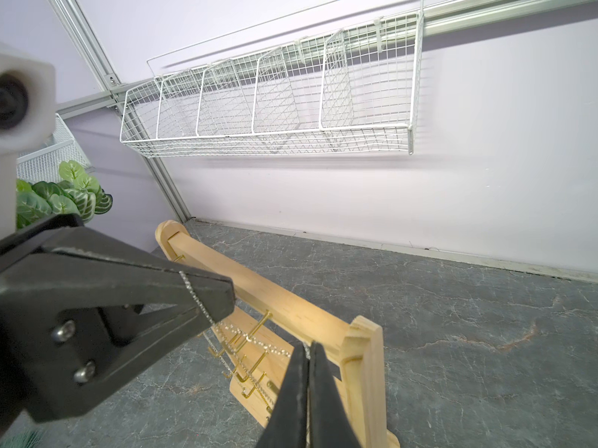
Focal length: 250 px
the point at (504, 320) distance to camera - 38.5 centimetres
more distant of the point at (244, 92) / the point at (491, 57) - the point at (244, 92)
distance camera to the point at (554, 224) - 40.0 centimetres
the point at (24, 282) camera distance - 8.7 centimetres
